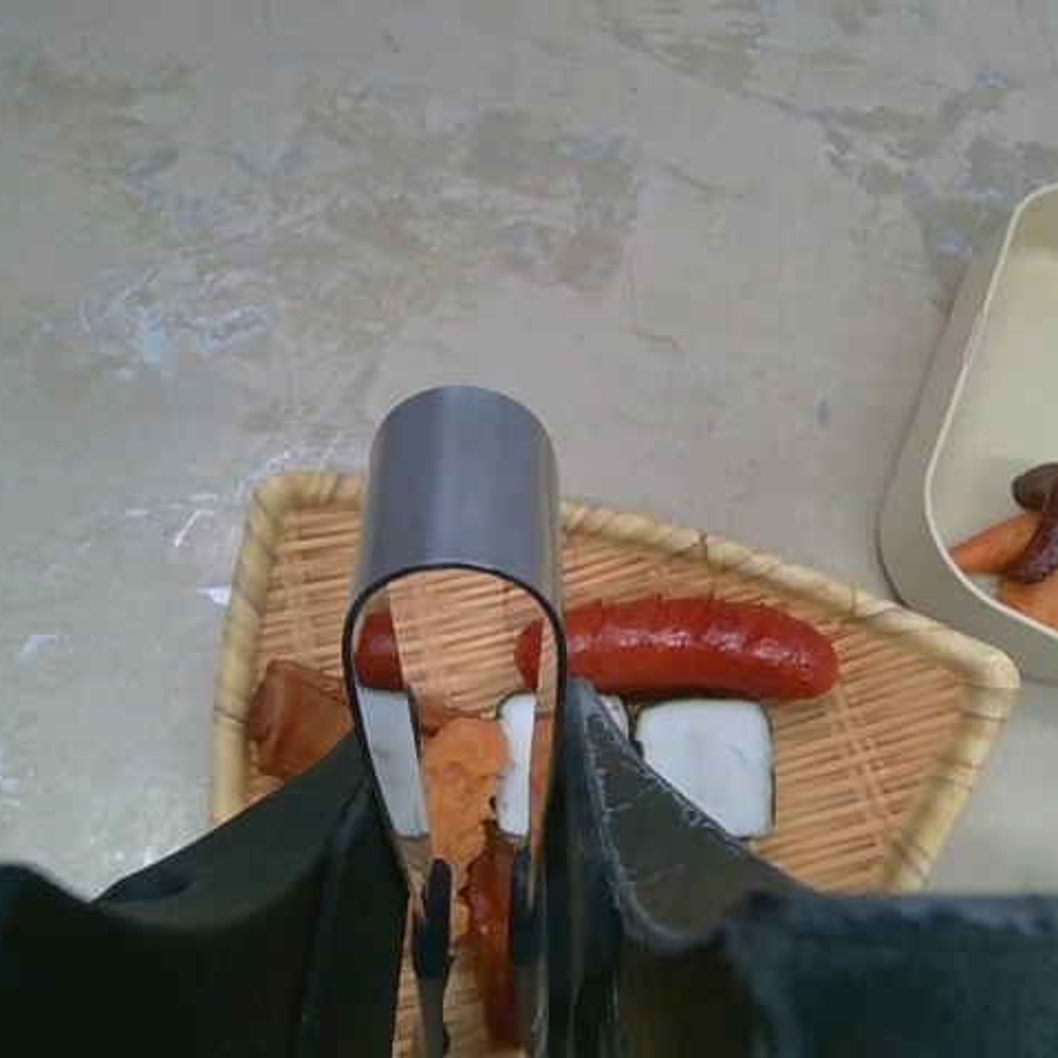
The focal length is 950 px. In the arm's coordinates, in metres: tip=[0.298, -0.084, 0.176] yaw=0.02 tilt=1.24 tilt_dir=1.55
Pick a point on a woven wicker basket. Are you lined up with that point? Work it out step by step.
Woven wicker basket: pixel (884, 748)
Spot straight below the gripper: (455, 813)
Gap right in the picture ≈ 0.123 m
Gap up in the picture ≈ 0.015 m
Picture right, in the arm's axes = (cos(yaw), sin(yaw)) = (cos(0.02), sin(0.02)) = (1.000, 0.020)
Picture up, in the arm's axes = (-sin(yaw), cos(yaw)) = (-0.020, 1.000)
Move = gap right × picture right + gap up × picture up = 0.123 × (1.000, 0.020) + 0.015 × (-0.020, 1.000) = (0.123, 0.017) m
Goal = tip + move = (0.298, -0.084) + (0.123, 0.017) = (0.421, -0.067) m
Distance to move = √(0.123² + 0.017²) = 0.124 m
Lined up (within 0.02 m)? 0.124 ≥ 0.02, so no
